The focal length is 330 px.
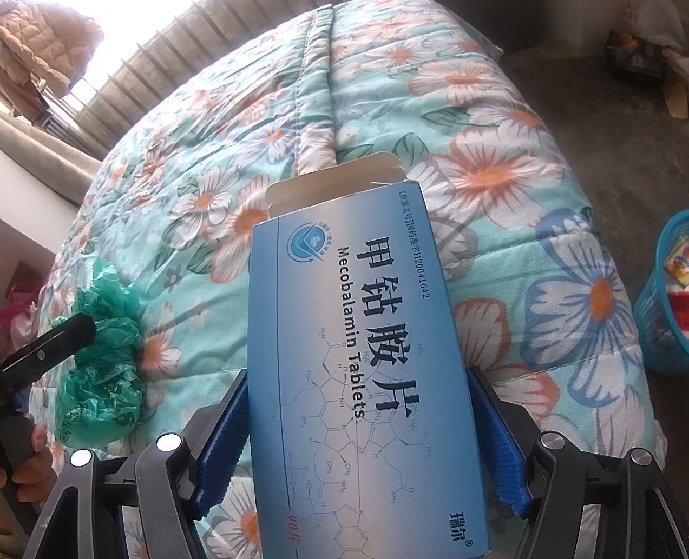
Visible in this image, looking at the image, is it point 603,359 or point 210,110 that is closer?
point 603,359

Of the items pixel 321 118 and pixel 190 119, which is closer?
pixel 321 118

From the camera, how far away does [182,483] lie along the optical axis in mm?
64

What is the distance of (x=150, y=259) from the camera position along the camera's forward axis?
21.6cm

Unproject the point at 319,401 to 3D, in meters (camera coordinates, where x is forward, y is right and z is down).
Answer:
(0.094, -0.008, 0.036)

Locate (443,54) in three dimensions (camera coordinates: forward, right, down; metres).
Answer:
(0.201, 0.072, -0.171)

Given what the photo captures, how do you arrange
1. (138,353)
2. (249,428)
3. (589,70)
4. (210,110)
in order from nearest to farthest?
(249,428) < (138,353) < (210,110) < (589,70)

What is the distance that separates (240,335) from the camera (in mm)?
151

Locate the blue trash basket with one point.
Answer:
(651, 326)

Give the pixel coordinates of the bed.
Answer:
[461, 99]

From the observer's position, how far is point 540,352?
0.102 m

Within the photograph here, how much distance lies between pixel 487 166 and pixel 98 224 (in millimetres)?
408

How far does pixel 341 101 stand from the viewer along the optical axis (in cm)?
21.0

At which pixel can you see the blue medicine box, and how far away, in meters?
(353,370), 0.095 meters

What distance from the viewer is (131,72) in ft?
5.110

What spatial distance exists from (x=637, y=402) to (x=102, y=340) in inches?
10.38

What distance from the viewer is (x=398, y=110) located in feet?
0.606

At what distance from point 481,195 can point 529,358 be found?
0.074 metres

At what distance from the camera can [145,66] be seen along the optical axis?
5.139 ft

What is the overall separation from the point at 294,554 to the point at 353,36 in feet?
1.219
